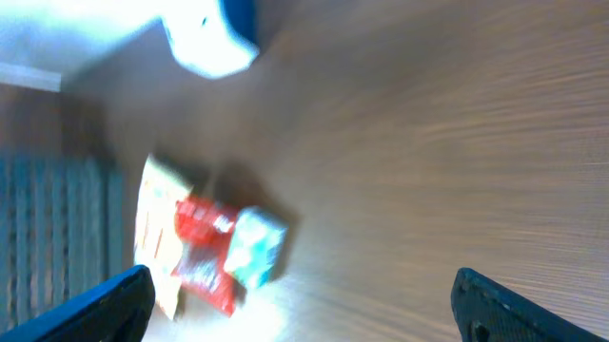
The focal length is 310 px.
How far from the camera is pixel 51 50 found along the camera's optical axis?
62.8 centimetres

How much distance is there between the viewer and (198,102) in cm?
45.3

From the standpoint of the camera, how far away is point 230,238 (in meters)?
0.370

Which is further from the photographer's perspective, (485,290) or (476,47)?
(476,47)

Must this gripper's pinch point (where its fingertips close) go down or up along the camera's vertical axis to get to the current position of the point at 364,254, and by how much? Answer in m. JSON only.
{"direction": "down", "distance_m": 0.041}

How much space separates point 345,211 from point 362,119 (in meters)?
0.086

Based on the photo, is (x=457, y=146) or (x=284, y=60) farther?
(x=284, y=60)

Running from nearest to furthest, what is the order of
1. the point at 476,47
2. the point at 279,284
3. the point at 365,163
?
the point at 476,47, the point at 365,163, the point at 279,284

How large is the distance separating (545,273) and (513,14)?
0.172 metres

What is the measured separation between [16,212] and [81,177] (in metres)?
0.107

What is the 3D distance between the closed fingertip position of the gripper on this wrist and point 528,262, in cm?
18.4

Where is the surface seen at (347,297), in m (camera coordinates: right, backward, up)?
(0.043, -0.287, -0.119)

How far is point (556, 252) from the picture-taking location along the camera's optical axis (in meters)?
0.191

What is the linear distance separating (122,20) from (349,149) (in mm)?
489

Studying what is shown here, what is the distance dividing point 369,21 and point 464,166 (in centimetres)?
15.3

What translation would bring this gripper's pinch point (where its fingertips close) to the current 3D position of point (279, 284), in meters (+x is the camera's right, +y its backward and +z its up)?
(-0.025, -0.248, -0.093)

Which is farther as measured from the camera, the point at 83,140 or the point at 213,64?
the point at 83,140

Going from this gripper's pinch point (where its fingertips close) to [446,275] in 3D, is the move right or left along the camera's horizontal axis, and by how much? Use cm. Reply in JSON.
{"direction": "right", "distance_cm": 11.0}

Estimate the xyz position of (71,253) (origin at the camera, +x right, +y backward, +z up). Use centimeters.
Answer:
(-41.4, -55.0, -15.0)

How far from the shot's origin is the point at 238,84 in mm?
395

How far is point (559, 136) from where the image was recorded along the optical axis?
0.627 ft

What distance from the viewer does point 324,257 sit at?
30.3cm

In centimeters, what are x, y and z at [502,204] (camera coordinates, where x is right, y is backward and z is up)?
(13.8, -21.0, -2.4)

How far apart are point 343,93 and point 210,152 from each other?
22.3 cm

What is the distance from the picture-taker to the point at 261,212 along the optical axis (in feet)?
1.189

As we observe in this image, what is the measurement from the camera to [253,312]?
1.211 feet

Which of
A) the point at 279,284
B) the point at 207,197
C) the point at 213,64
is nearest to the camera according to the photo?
the point at 279,284
